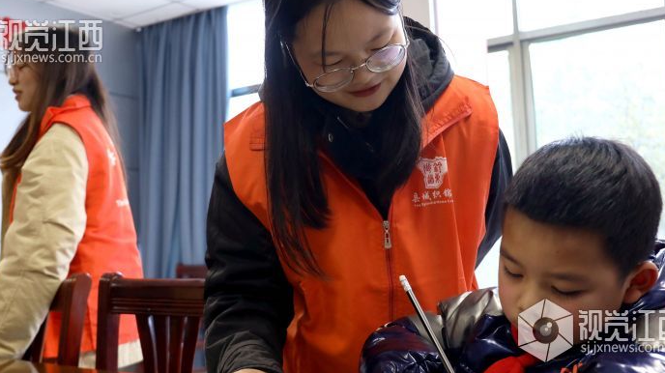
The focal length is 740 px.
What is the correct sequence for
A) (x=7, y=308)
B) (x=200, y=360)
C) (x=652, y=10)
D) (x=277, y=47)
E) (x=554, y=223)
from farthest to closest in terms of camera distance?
(x=200, y=360), (x=652, y=10), (x=7, y=308), (x=277, y=47), (x=554, y=223)

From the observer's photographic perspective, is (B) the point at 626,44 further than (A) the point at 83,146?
Yes

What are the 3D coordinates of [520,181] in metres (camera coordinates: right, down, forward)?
(0.21, -0.01, 0.83)

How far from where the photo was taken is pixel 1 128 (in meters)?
4.74

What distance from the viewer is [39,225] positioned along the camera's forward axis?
5.55ft

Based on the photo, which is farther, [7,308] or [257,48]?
[257,48]

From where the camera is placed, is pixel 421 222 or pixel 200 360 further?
pixel 200 360

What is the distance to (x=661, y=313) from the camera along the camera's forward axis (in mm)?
777

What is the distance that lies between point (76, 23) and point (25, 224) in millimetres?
3869

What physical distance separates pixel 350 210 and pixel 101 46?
487cm

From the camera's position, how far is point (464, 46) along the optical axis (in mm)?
3013

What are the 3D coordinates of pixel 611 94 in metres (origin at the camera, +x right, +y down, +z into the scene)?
(1.54, -0.51, 4.09)

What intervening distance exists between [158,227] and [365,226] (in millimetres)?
4674

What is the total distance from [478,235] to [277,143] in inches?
13.2

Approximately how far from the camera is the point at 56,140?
1777 millimetres

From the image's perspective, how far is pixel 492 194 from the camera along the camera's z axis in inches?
44.9

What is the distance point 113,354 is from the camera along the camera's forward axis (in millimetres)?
1459

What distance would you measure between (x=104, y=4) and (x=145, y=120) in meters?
0.99

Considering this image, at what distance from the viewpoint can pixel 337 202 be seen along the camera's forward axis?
40.6 inches

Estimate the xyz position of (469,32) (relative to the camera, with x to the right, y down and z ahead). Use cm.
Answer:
(57, -64, 306)

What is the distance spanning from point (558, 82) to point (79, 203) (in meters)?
3.23

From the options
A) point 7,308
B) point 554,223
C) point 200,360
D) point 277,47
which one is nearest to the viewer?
point 554,223

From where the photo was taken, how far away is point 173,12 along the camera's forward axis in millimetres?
5371
